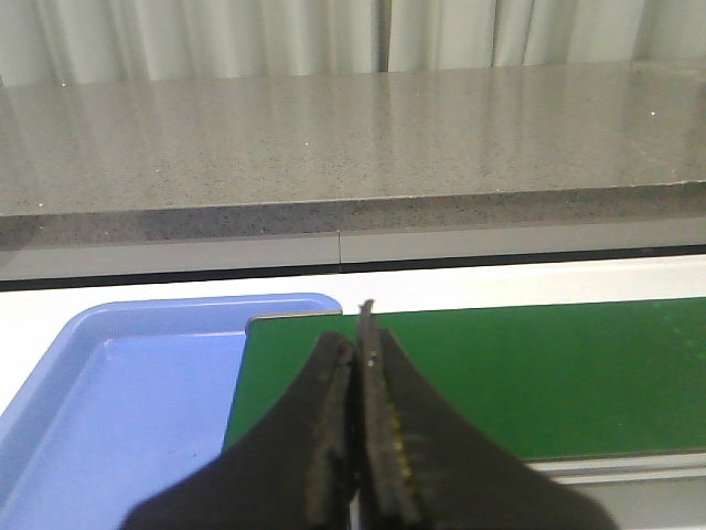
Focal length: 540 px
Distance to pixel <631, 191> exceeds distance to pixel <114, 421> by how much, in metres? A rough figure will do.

0.15

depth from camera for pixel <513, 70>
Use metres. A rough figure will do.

1.07

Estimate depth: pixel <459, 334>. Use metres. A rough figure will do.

0.42

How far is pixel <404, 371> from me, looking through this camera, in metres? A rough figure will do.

0.09

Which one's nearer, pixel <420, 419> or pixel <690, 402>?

pixel <420, 419>

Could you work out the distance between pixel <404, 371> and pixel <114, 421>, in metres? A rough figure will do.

0.43

